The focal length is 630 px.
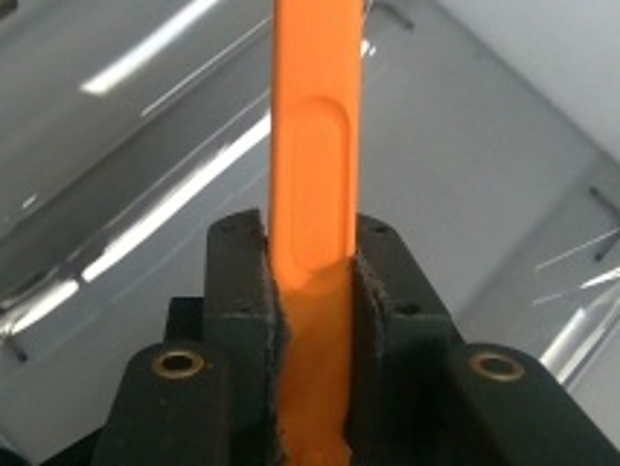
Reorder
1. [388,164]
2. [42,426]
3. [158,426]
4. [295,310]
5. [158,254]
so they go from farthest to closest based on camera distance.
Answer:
[388,164] → [158,254] → [42,426] → [295,310] → [158,426]

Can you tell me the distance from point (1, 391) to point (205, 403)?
0.148 m

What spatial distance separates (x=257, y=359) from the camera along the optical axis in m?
0.079

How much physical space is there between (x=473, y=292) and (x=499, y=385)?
16.0 centimetres

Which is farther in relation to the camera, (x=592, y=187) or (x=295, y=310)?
(x=592, y=187)

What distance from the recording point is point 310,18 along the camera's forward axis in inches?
3.46

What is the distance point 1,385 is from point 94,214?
2.41 inches

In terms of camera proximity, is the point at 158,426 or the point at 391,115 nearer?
the point at 158,426

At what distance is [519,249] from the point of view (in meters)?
0.236

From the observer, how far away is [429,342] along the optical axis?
0.261 feet

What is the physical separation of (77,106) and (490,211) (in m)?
0.153

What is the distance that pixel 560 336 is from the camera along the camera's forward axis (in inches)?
9.03

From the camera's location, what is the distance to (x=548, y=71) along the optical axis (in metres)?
0.255

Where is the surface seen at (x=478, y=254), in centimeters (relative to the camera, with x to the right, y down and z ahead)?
(5.9, 0.8, 23.2)

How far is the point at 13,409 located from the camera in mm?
183

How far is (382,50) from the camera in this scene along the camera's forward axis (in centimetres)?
24.8

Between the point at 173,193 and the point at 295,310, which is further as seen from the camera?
the point at 173,193

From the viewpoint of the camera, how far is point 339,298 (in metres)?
0.091

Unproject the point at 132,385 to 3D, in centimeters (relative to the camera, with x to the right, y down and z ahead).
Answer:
(-1.9, 1.6, 6.7)

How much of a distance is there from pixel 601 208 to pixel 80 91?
0.644 feet

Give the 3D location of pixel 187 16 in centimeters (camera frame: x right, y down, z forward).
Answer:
(-4.6, -8.2, 23.4)

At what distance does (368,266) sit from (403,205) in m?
0.143

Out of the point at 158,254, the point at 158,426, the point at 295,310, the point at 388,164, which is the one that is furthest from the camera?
the point at 388,164
